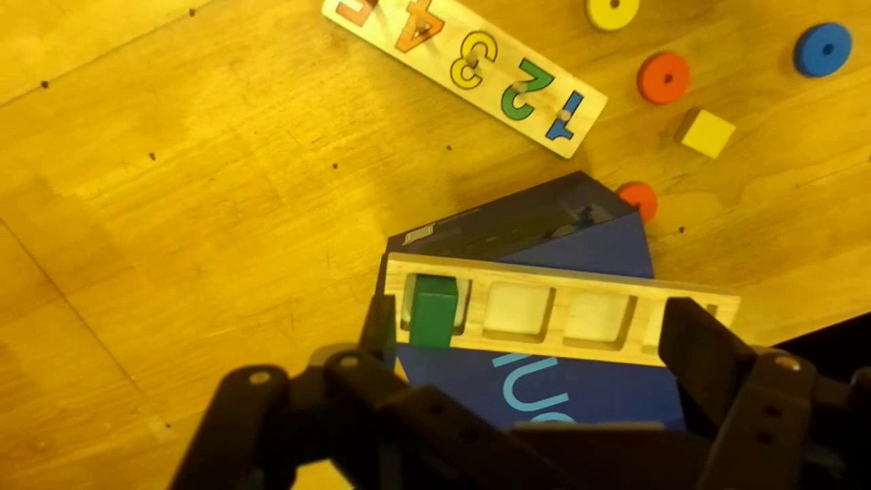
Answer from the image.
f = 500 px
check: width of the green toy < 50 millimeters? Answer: yes
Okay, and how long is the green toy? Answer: 42 millimeters
